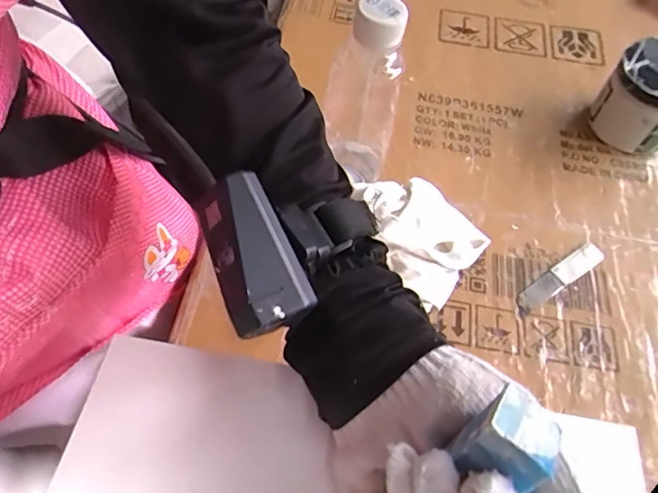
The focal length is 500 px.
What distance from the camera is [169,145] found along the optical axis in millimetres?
254

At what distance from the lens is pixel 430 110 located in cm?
51.1

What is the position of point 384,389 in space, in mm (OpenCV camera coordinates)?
(25, 63, 221)

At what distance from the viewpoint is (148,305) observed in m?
0.397

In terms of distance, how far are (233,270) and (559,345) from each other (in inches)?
11.42

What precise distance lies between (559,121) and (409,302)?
13.49 inches

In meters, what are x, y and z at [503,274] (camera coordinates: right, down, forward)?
(0.148, 0.024, 0.421)

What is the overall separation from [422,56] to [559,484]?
0.459 m

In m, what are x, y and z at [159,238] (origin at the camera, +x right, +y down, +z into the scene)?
(-0.122, -0.006, 0.363)

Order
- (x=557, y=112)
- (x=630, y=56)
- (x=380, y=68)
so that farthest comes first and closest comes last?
(x=557, y=112) → (x=630, y=56) → (x=380, y=68)

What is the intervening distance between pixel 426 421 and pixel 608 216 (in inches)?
12.97

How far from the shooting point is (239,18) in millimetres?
244

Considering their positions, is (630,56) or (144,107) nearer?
(144,107)

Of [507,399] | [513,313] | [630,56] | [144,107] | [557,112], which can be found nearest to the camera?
[507,399]

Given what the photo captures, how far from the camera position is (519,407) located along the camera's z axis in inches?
7.03

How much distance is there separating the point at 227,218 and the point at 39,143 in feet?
0.499

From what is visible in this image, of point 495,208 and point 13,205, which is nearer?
point 13,205

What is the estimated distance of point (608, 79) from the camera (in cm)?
48.2

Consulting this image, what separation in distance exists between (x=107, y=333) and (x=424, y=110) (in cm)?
36.2

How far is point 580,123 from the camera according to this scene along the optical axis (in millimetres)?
502

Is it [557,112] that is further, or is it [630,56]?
[557,112]

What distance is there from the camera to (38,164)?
289 millimetres

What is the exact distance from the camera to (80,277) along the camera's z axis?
11.70 inches
